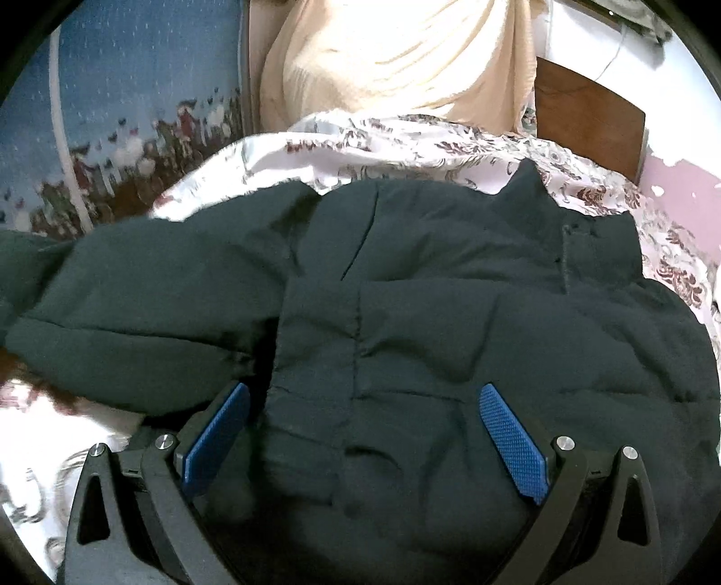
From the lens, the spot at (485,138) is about 807 mm away.
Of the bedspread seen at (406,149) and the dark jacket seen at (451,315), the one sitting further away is the bedspread.
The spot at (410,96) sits 779 mm from the camera.
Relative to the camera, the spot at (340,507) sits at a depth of 93 mm.
